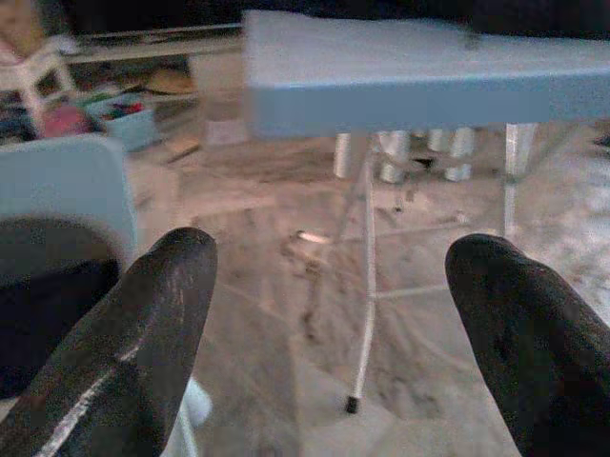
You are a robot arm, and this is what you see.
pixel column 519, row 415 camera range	7.0 cm
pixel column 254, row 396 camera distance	86.1 cm
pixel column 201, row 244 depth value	9.1 cm
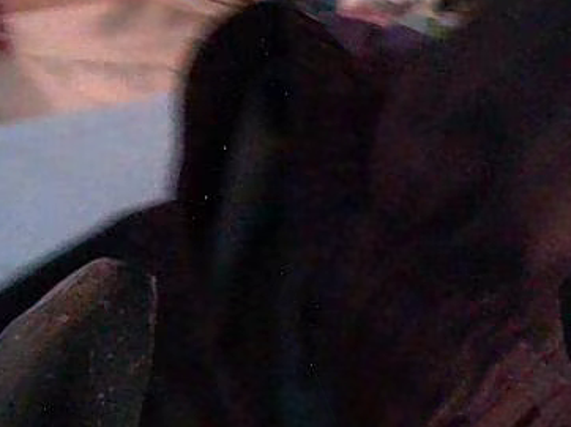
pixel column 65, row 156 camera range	35.8 cm
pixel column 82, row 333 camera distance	7.3 cm
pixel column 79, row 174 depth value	34.9 cm
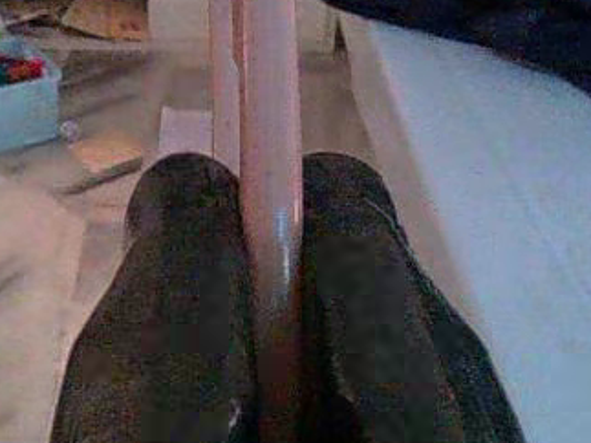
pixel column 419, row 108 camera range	28.9 cm
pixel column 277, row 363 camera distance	7.2 cm
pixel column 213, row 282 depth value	6.7 cm
